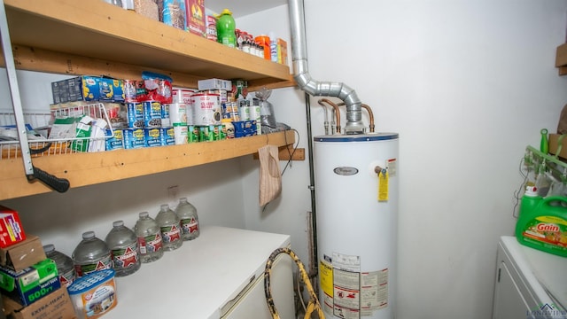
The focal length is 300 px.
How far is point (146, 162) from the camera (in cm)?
118.5
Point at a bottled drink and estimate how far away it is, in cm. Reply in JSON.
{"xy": [123, 249], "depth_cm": 137.7}
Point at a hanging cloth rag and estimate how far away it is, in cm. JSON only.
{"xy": [269, 175], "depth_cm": 196.4}
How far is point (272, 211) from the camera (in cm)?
242.3
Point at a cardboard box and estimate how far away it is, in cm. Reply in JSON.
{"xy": [88, 89], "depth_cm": 120.6}
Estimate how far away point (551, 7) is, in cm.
156.5
